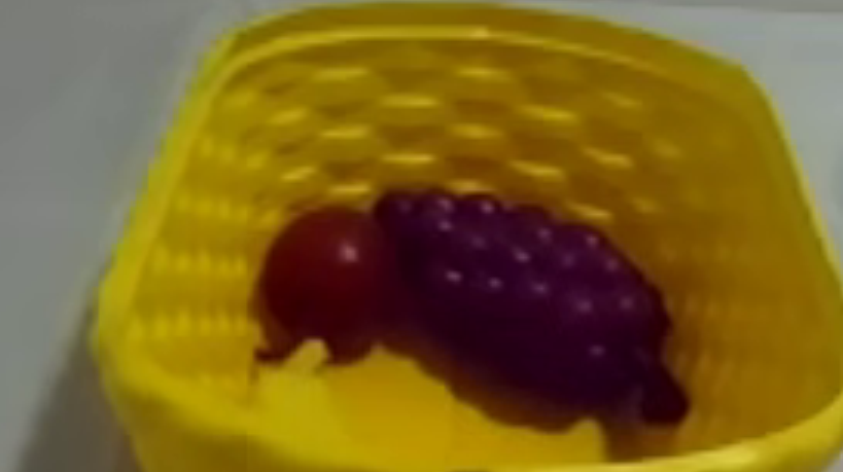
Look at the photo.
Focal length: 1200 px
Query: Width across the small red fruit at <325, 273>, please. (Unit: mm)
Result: 44 mm
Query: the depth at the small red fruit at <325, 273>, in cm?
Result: 40.8 cm
